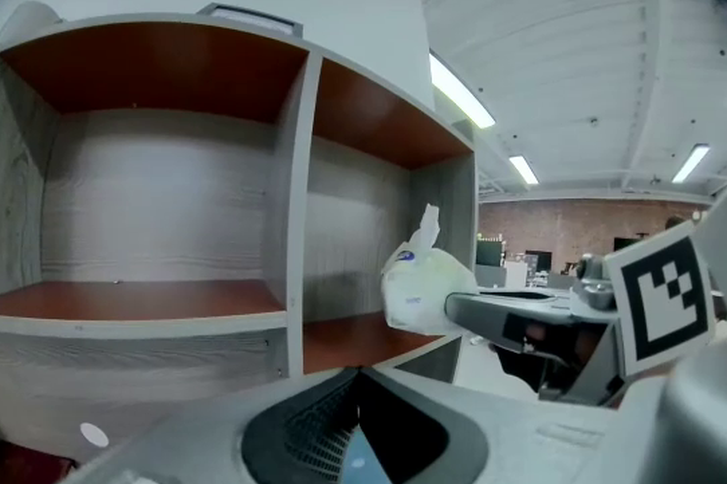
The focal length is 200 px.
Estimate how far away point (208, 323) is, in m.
0.103
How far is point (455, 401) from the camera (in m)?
0.060
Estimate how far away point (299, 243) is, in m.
0.131
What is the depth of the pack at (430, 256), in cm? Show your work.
Physical size ≈ 12.4 cm
Endpoints: (430, 205), (430, 335)
Apparent size = 335 - 205 = 130 px
Distance from the camera = focal length * physical size / apparent size = 200 * 12.4 / 130 = 19.1 cm
